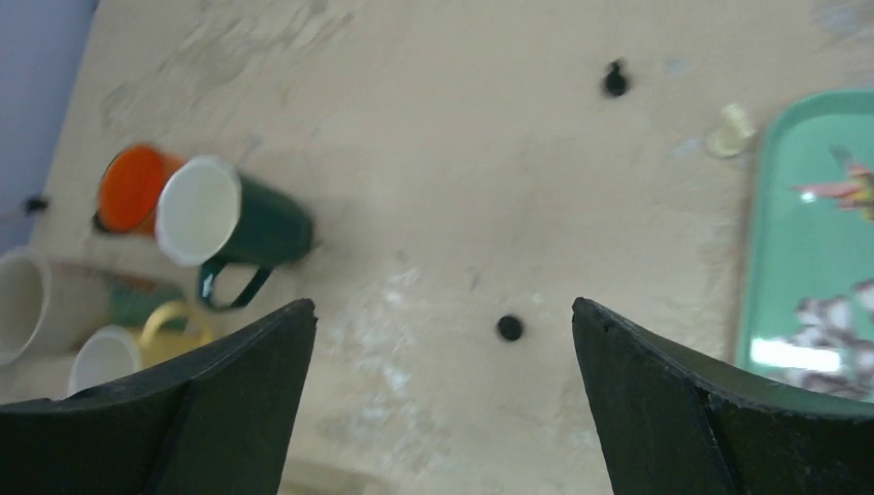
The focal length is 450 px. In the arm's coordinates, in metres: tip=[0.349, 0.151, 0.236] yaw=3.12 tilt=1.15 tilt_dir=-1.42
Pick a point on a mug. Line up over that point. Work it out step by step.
Mug: pixel (229, 221)
Where the gripper would land: (541, 367)
Error right in the image ~ -0.213 m
Error up in the image ~ 0.106 m
Image right, in the arm's axes = (cos(yaw), sin(yaw)) = (cos(3.12), sin(3.12)) = (-1.000, 0.022)
Image up, in the arm's axes = (-sin(yaw), cos(yaw)) = (-0.022, -1.000)
Move = error right * image right + error up * image up = -0.213 * (-1.000, 0.022) + 0.106 * (-0.022, -1.000) = (0.211, -0.111) m
Target = tip + move = (0.349, 0.151) + (0.211, -0.111) = (0.560, 0.040) m
Distance to move = sqrt(0.211**2 + (-0.111)**2) = 0.238 m
Lined up before the move (within 0.02 m)? 0.238 >= 0.02, so no
